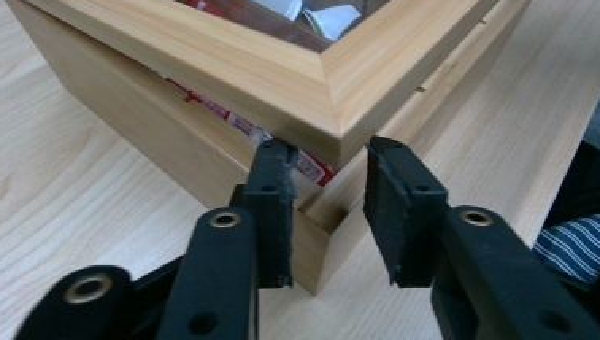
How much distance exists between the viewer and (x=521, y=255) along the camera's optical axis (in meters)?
0.059

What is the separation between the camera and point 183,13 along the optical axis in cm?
11.8

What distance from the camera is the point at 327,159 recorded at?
9.3 centimetres

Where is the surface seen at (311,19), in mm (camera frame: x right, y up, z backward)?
(7, 88, -204)

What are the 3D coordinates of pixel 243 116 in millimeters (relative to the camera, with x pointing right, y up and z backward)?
(-17, 16, -105)

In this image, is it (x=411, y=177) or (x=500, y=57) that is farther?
(x=500, y=57)

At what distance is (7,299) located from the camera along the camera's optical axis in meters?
0.165

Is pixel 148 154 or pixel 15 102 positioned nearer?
pixel 148 154

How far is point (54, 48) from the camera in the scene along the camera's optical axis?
0.645 feet

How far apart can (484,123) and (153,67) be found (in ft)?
0.717

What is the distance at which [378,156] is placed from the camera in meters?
0.089

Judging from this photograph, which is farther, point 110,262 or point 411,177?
point 110,262

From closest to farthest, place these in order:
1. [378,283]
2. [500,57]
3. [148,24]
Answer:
[148,24]
[378,283]
[500,57]

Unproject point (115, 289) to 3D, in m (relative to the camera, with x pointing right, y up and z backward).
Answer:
(-0.030, -0.020, -0.056)

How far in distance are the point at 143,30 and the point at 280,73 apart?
0.157 feet

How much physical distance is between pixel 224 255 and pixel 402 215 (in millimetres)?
39

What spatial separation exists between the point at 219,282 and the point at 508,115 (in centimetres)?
25.8

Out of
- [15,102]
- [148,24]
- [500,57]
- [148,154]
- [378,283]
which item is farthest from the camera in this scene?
[500,57]

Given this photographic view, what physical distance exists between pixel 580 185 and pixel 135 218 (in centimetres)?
31.7

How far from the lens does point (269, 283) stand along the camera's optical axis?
8.2 centimetres

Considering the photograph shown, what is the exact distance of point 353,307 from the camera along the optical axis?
0.548ft

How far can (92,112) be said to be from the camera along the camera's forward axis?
0.773 feet

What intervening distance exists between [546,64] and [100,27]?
321 mm
